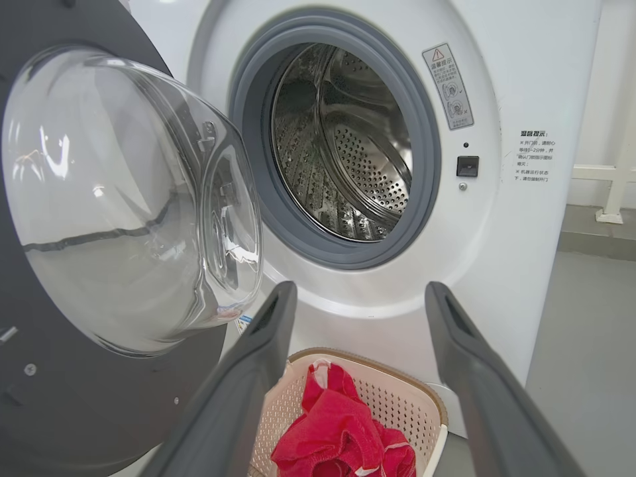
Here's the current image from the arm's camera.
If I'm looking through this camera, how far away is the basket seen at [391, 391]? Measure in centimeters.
About 52.6 cm.
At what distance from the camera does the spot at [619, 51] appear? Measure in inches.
About 36.0 in.
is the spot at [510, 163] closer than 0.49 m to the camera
Yep.
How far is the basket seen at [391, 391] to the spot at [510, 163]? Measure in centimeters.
About 40.7 cm.
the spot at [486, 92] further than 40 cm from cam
Nope.
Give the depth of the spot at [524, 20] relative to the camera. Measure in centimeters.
About 26.3 cm.
